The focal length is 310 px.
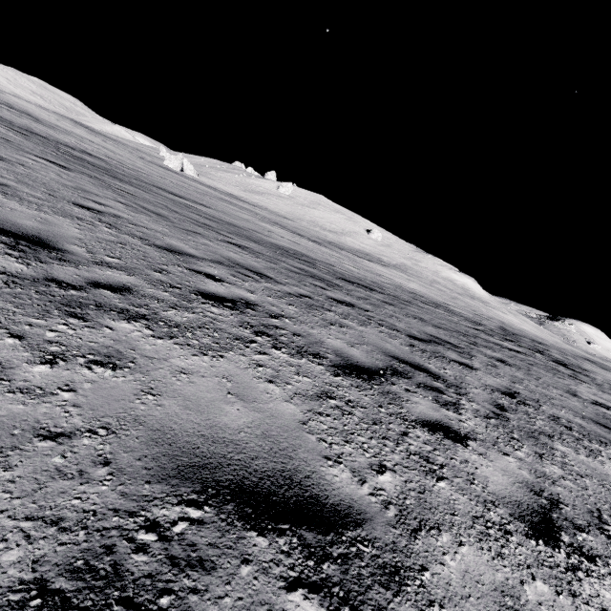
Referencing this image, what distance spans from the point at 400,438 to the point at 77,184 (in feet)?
32.2

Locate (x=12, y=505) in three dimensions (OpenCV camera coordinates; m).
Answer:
(-1.13, 0.77, 1.18)

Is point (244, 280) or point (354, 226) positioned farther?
point (354, 226)

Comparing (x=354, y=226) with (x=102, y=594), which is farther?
(x=354, y=226)

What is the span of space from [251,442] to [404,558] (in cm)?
107

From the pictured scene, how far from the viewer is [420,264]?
68.0 meters

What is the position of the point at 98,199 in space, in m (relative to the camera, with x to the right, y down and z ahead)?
(-5.07, -2.61, 7.50)

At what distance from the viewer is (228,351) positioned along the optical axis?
302 cm

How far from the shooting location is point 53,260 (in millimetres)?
3318

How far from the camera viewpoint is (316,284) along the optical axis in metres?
8.96

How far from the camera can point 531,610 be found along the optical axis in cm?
169

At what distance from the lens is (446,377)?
5336 mm

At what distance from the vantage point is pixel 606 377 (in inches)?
904

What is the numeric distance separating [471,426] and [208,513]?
11.3 ft

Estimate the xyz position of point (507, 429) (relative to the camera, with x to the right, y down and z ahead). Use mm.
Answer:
(2770, 1696, 4191)

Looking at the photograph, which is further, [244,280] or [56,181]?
[56,181]

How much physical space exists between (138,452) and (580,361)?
1574 inches

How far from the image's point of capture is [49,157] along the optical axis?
10.8 m

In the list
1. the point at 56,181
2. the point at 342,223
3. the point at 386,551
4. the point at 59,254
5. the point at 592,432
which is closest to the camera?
the point at 386,551

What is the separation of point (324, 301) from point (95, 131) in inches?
2371

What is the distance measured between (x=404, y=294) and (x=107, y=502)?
18.4 meters

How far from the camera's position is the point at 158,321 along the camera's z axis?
302 cm

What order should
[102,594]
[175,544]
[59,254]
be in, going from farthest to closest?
1. [59,254]
2. [175,544]
3. [102,594]
